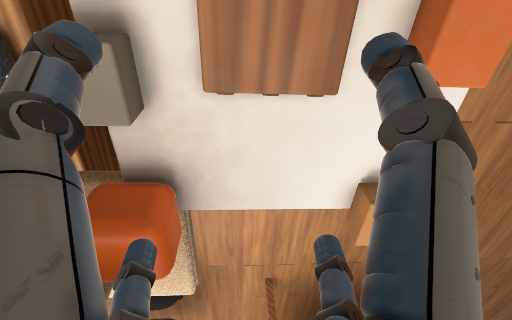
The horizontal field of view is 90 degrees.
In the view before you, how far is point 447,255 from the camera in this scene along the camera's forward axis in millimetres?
43

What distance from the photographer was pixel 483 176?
1.43 meters

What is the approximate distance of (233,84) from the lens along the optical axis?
0.34m

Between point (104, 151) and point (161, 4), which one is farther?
point (104, 151)

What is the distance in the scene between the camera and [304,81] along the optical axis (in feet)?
1.14

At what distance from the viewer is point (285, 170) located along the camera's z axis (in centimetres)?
44.8

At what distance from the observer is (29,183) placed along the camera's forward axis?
4.7cm

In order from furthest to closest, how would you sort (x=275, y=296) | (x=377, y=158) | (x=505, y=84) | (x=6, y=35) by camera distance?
(x=275, y=296)
(x=505, y=84)
(x=6, y=35)
(x=377, y=158)

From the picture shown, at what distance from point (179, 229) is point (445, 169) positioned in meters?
0.46

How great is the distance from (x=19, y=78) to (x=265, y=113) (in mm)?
335

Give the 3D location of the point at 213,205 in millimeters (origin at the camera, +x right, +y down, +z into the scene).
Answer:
(-80, 86, 484)

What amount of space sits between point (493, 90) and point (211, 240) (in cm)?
163.2

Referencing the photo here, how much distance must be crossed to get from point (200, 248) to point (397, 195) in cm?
171.6

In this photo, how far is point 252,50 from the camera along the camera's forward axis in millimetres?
322

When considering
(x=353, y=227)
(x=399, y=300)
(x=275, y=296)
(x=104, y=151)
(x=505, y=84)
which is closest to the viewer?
(x=399, y=300)

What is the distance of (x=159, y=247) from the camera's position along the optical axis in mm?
373

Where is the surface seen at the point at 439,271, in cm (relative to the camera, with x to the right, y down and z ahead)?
(3.0, 1.8, 4.2)

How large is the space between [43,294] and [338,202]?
503 millimetres

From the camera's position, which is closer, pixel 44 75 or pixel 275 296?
pixel 44 75

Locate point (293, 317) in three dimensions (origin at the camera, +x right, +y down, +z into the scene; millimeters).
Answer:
(326, 1369, 2221)

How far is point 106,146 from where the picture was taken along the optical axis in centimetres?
107.5

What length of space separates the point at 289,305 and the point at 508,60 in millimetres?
2069
